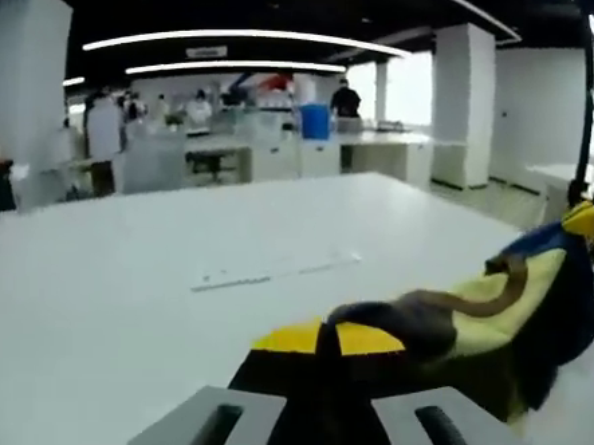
From this vantage point, how far off is the spot at x=494, y=157? (Unit: m) Answer: 4.07
Seen from the camera, which is farther off, the spot at x=327, y=220 or the spot at x=294, y=142? Answer: spot at x=294, y=142
Which is closer to where the photo was taken from, the spot at x=374, y=220 or the spot at x=561, y=160? Answer: spot at x=374, y=220
Work out how far the spot at x=326, y=164 is from the camera's viewpoint. (Unit: m) Answer: 2.49
